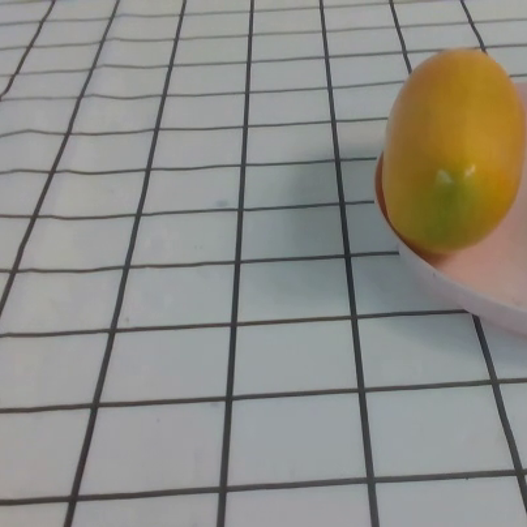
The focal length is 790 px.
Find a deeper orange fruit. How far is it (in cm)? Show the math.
Position in the image: (454, 146)
Opposite edges: (384, 150), (525, 150)
Size in the image = 525 − 384 = 141 px
Real size ≈ 5.5 cm
Distance = focal length × real size ÷ size in the image = 790 × 5.5 ÷ 141 = 30.8 cm
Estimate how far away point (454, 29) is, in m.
0.508
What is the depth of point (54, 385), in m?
0.299
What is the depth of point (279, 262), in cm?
34.4
